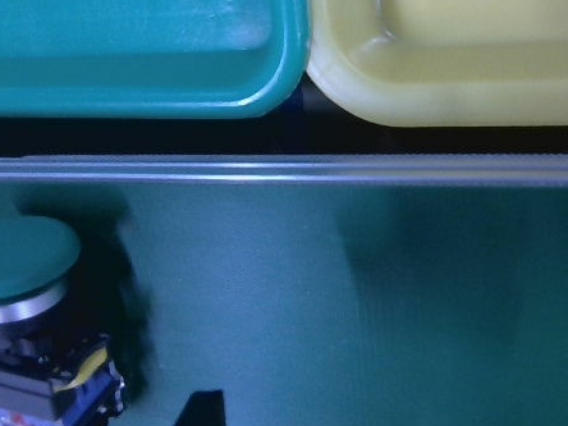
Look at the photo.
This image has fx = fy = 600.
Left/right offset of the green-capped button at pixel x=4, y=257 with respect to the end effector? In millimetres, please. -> left 119mm
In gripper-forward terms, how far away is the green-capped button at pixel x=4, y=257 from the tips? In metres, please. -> around 0.023m
